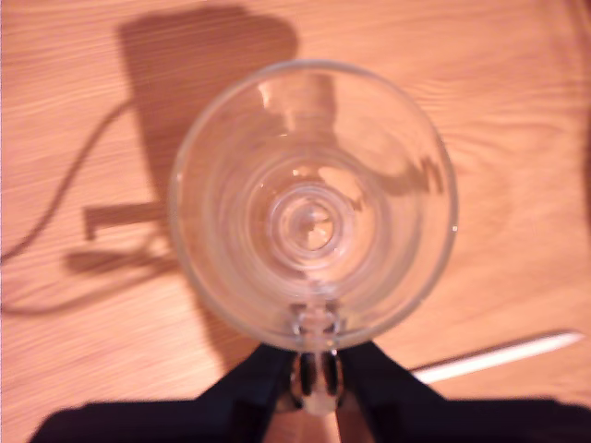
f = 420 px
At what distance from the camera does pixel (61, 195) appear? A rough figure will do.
approx. 24 centimetres
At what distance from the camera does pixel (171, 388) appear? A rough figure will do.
approx. 25 centimetres
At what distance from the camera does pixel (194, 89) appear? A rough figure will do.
approx. 25 centimetres
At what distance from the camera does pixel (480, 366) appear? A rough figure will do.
approx. 27 centimetres
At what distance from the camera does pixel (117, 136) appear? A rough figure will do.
approx. 24 centimetres
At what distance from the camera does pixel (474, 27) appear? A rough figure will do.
approx. 27 centimetres
